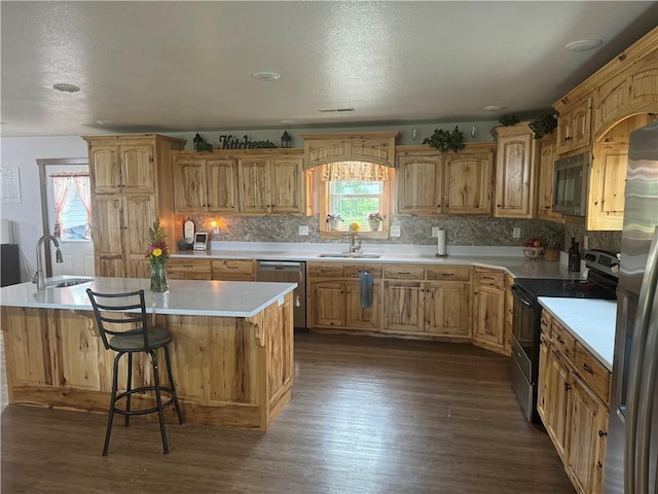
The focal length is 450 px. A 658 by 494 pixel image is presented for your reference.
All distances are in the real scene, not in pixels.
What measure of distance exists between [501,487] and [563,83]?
2.90 meters

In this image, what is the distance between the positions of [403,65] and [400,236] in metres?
2.95

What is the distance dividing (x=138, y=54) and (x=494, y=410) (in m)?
3.47

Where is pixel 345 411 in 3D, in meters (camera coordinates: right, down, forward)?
(0.13, 1.23, 3.35)

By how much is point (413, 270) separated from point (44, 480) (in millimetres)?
3726

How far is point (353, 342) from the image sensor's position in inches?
197

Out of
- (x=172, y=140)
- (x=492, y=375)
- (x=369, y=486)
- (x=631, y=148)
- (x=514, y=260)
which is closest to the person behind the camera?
(x=631, y=148)

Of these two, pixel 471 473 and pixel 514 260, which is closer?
pixel 471 473

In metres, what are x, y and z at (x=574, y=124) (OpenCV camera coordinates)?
(1.81, -0.91, 3.30)

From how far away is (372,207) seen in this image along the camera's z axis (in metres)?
5.77

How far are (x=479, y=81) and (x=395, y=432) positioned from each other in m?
2.64

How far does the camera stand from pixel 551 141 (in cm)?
423

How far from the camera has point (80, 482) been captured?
8.33ft

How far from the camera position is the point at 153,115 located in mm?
4832

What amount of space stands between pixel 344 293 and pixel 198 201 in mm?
2274

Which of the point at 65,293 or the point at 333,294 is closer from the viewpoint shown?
the point at 65,293

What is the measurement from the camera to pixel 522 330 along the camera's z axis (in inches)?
132

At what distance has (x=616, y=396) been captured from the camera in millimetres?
1555

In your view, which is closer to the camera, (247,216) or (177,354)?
(177,354)

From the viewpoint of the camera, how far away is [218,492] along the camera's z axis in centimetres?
244

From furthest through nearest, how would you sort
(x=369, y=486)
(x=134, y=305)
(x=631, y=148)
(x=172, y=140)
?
(x=172, y=140) > (x=134, y=305) > (x=369, y=486) > (x=631, y=148)

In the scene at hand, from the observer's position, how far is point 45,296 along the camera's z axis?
10.6ft

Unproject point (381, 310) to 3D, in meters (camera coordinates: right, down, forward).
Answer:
(0.61, 0.73, 5.14)
